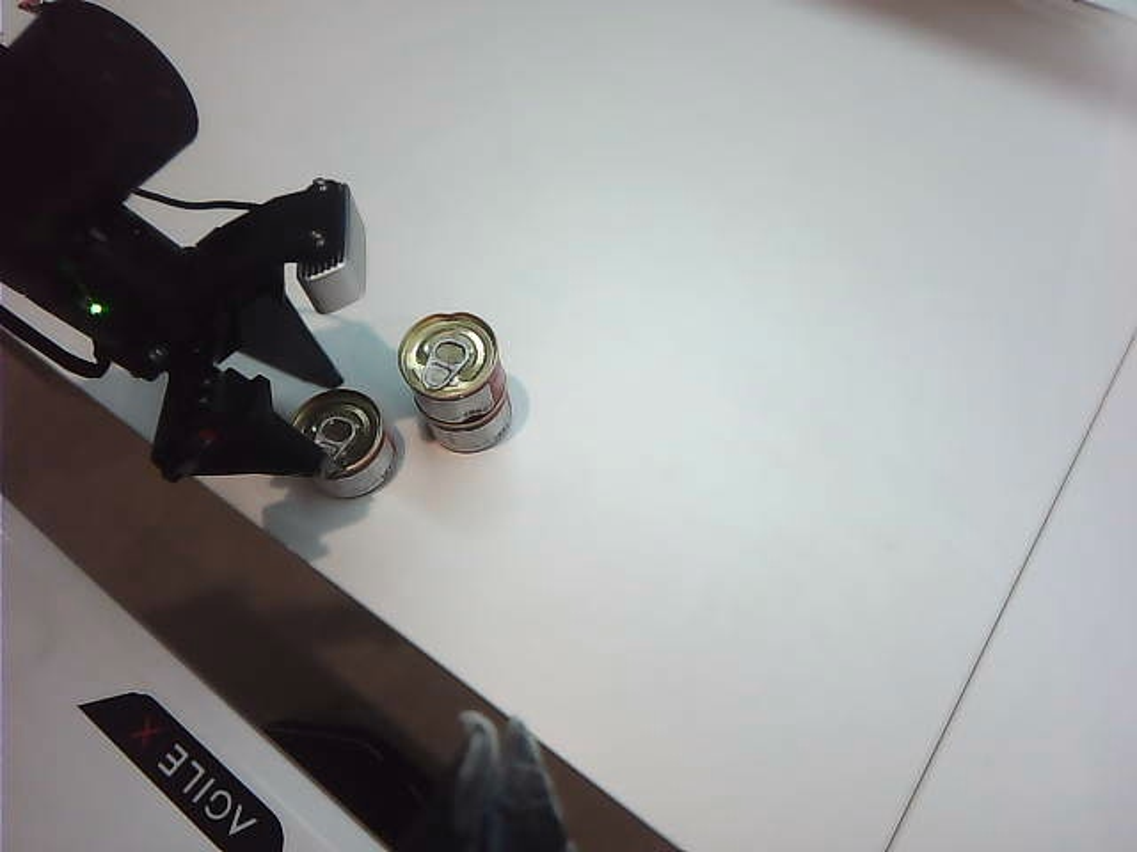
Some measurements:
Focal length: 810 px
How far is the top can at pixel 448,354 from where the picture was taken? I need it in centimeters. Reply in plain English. The z-distance from the camera to the top can at pixel 448,354 is 43.8 cm.
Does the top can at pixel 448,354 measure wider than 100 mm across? no
